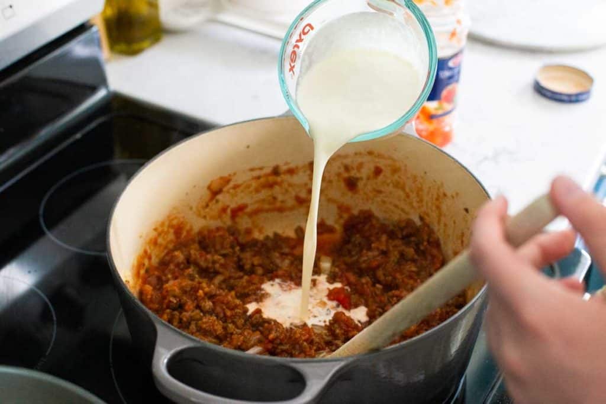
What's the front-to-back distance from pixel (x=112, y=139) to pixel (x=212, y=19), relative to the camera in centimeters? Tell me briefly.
Seen from the camera, pixel (x=212, y=19) lies further off than pixel (x=112, y=139) by about 17.5 cm.
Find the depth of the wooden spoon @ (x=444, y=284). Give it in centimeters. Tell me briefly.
From the viewpoint of this photo, the wooden spoon @ (x=444, y=284) is 64.4 cm away.
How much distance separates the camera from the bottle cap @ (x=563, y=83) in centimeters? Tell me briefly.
The estimated depth of the bottle cap @ (x=563, y=83) from the camera is 106.9 cm.
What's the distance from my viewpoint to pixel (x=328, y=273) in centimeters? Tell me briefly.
Pixel (x=328, y=273) lies at roughly 90.4 cm from the camera.
